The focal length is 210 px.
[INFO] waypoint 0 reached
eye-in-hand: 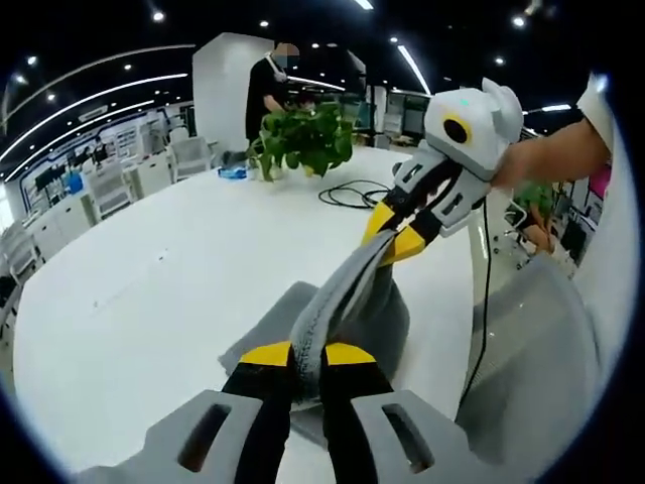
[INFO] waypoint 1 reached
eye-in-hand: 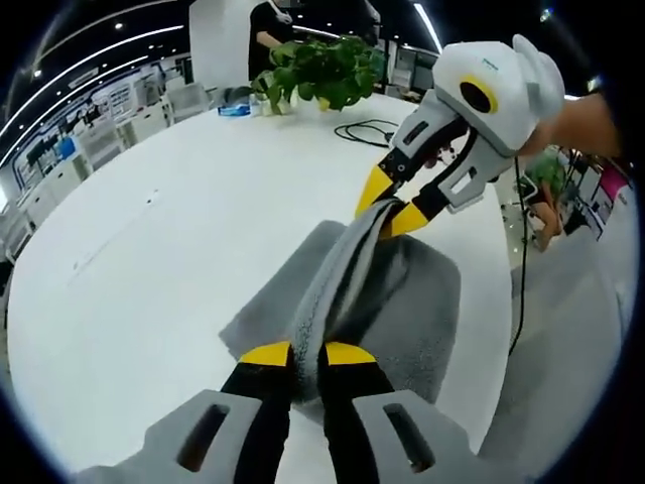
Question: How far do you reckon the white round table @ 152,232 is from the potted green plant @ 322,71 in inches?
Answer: 21.6 inches

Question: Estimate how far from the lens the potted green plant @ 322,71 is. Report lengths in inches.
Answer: 17.0 inches

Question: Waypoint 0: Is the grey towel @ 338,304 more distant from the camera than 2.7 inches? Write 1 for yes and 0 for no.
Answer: 1

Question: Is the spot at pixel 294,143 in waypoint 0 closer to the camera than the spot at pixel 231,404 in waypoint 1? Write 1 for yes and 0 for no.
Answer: 0

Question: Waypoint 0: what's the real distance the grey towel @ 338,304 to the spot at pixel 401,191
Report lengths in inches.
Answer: 5.0 inches

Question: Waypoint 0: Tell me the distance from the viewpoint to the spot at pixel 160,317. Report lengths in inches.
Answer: 10.7 inches

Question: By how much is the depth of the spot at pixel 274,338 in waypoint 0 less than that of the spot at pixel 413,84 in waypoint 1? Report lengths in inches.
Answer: 170.4 inches

